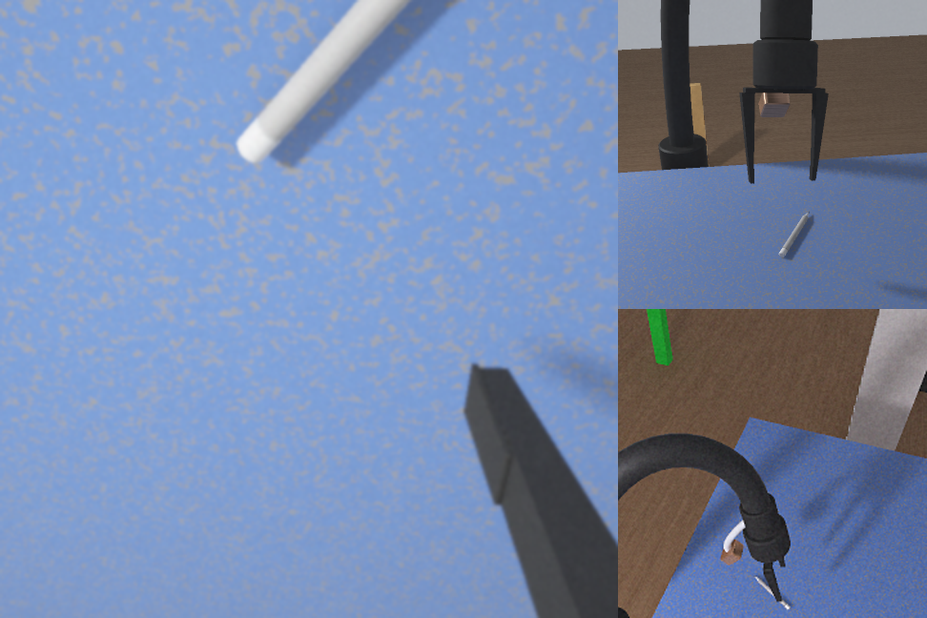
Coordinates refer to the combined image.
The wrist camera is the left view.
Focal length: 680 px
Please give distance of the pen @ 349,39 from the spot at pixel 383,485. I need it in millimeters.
About 245 millimeters apart.
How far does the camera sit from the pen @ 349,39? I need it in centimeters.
That's 15.6 centimeters.
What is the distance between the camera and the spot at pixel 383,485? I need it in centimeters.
The depth is 34.8 centimeters.
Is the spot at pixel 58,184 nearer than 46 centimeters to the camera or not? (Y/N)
Y
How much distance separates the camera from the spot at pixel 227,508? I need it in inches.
15.2 inches, roughly.
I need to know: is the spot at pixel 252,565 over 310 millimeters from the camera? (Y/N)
Y
